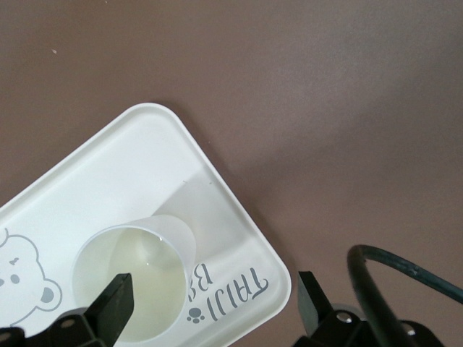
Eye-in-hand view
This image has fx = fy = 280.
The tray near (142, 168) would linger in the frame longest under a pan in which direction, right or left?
left
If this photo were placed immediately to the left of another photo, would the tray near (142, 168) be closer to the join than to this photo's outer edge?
no
